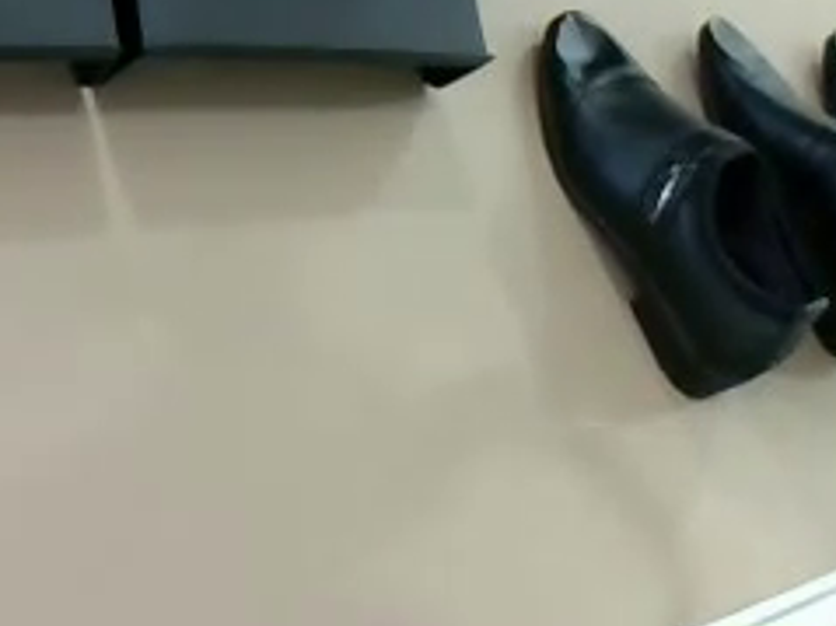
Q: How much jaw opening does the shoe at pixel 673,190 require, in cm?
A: 10.6 centimetres
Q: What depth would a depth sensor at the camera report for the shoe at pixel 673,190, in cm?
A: 72.2 centimetres from the camera.
